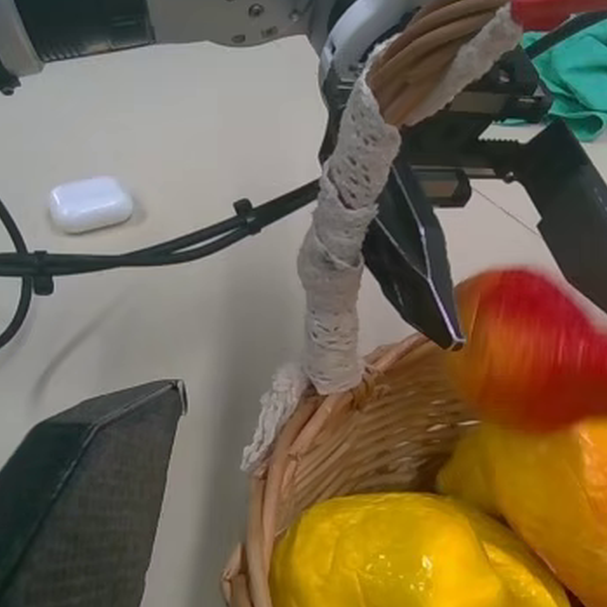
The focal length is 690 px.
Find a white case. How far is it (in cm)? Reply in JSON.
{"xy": [89, 200], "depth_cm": 42.7}
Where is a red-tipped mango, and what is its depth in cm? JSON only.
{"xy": [548, 357], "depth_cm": 20.0}
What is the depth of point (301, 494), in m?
0.219
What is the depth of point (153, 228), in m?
0.445
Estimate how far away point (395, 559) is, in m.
0.195
